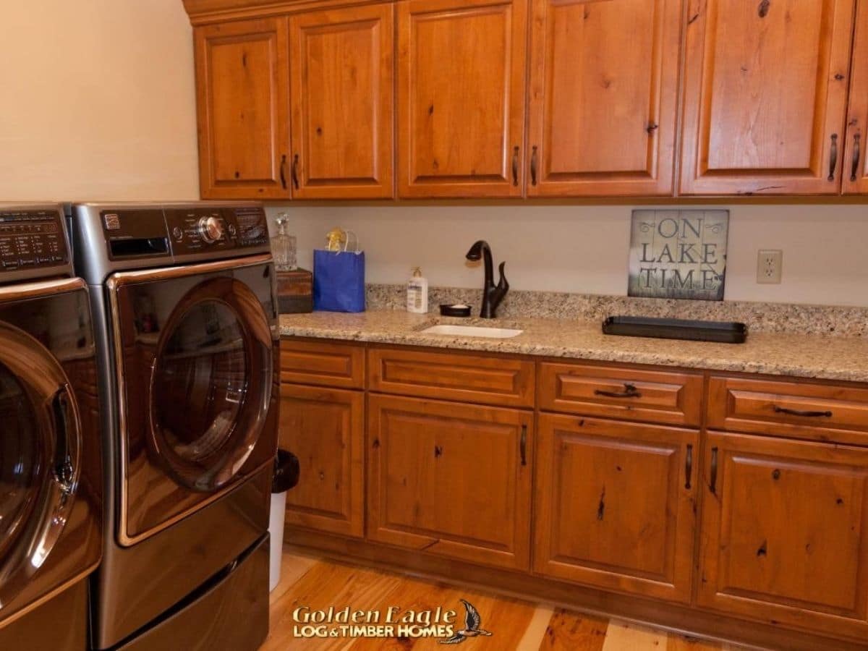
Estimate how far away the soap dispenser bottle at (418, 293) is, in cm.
273.4
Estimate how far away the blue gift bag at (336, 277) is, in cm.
273.4
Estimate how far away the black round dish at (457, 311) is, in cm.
267.7
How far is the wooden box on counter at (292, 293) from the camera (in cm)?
264.1
